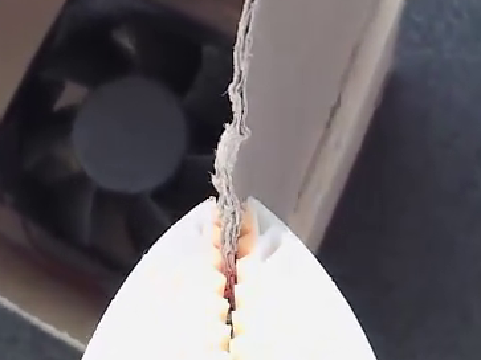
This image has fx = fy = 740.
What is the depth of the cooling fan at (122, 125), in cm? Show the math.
Real size ≈ 9.8 cm
Edge pixels: (54, 254), (182, 13)
Size in pixels = sqrt((182 - 54)^2 + (254 - 13)^2) = 273 px
Depth = focal length * real size / size in pixels = 740 * 9.8 / 273 = 26.6 cm
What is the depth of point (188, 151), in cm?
25.1
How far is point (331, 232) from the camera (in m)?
0.264
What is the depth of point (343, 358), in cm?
10.8
